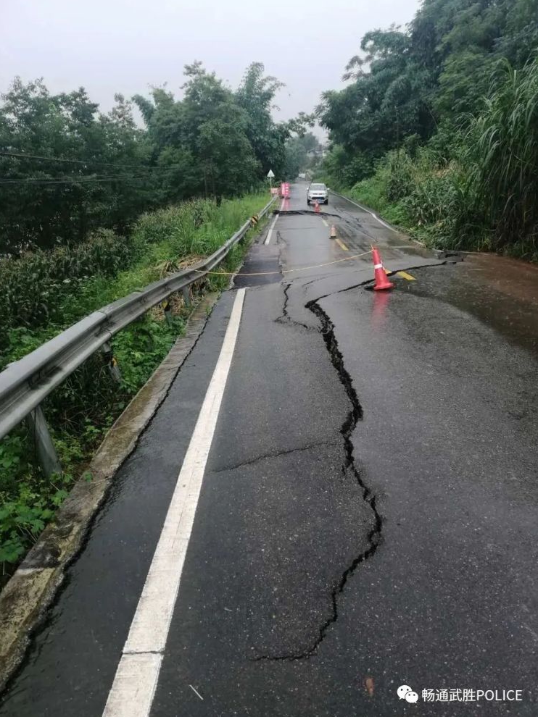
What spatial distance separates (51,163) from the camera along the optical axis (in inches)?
1111

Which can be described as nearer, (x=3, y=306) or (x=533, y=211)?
(x=3, y=306)

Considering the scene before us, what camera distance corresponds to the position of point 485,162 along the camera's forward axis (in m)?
9.05

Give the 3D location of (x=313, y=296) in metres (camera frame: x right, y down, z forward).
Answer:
(0.77, -1.07, 7.43)

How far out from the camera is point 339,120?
39.7m

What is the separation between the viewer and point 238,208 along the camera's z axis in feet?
64.6

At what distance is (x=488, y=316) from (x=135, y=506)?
16.8 ft

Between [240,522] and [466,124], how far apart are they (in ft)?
84.7

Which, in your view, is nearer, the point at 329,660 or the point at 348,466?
the point at 329,660

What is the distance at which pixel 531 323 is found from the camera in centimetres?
540

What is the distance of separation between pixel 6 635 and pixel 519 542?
2385 mm

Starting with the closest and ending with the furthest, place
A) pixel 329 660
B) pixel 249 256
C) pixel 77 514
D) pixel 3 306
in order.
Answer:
pixel 329 660
pixel 77 514
pixel 3 306
pixel 249 256

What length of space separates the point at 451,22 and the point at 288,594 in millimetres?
36545

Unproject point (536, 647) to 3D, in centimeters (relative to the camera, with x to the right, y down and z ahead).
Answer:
(103, 112, 167)

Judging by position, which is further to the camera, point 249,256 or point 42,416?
point 249,256

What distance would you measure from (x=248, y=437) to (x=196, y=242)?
812 centimetres

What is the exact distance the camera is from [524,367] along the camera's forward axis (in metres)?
4.14

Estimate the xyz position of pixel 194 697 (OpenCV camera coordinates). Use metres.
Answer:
(-0.27, 1.23, 1.57)

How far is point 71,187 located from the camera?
28995mm

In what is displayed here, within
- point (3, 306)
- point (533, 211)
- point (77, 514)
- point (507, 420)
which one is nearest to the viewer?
point (77, 514)

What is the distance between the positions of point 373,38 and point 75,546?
44.4 meters

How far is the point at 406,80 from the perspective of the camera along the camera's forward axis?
3324 cm

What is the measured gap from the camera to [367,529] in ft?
7.48
